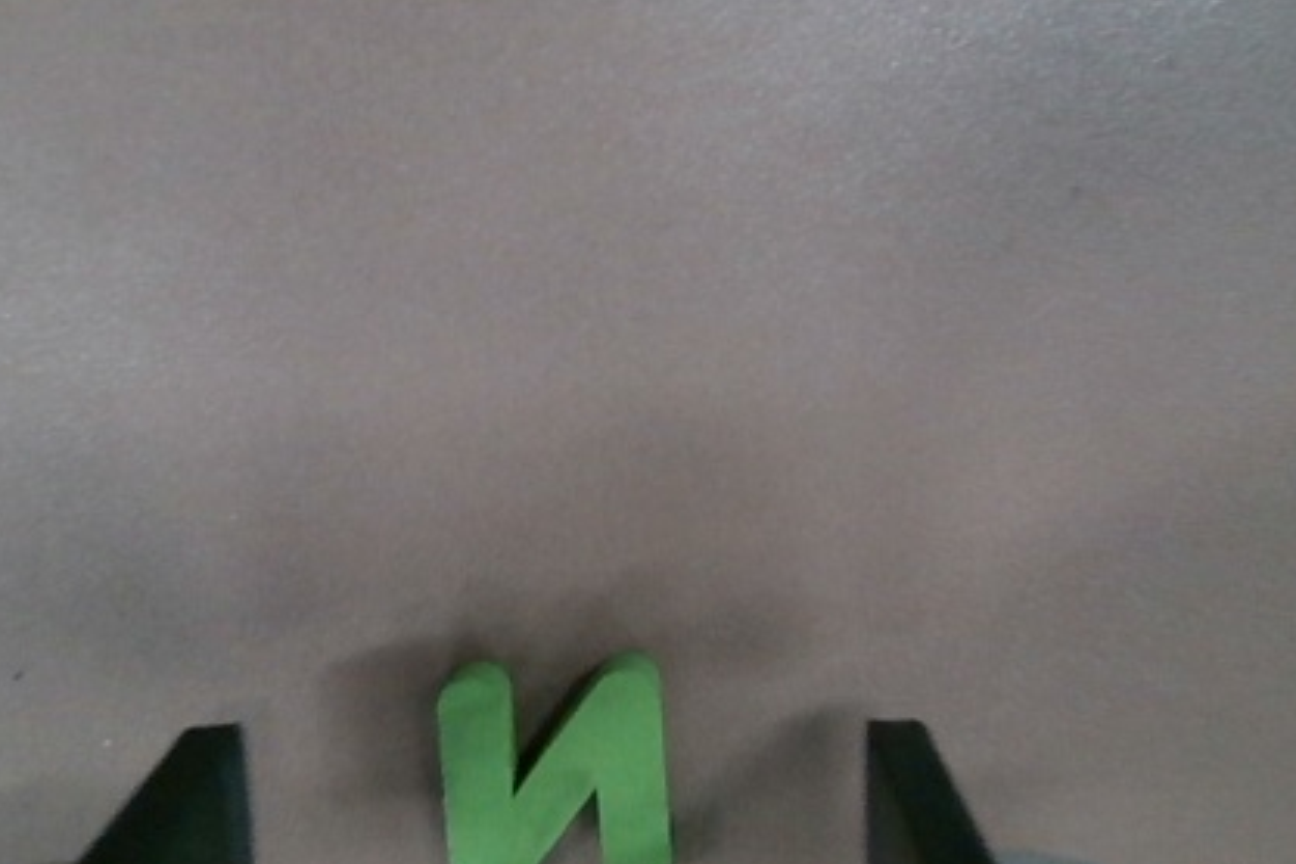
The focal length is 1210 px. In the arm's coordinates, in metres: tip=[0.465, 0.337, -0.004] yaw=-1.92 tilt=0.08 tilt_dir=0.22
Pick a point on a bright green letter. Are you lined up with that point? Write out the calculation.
Bright green letter: at (604, 756)
Spot straight below the gripper: (555, 756)
Error right in the picture ≈ 0.008 m
Error up in the picture ≈ 0.003 m
Picture right, in the arm's axes = (cos(yaw), sin(yaw)) = (cos(-1.92), sin(-1.92)) = (-0.342, -0.940)
Picture up, in the arm's axes = (-sin(yaw), cos(yaw)) = (0.940, -0.342)
Move = error right × picture right + error up × picture up = 0.008 × (-0.342, -0.940) + 0.003 × (0.940, -0.342) = (0.000, -0.009) m
Goal = tip + move = (0.465, 0.337) + (0.000, -0.009) = (0.465, 0.328) m
Distance to move = √(0.000² + (-0.009)²) = 0.009 m
Lined up (within 0.02 m)? 0.009 < 0.02, so yes
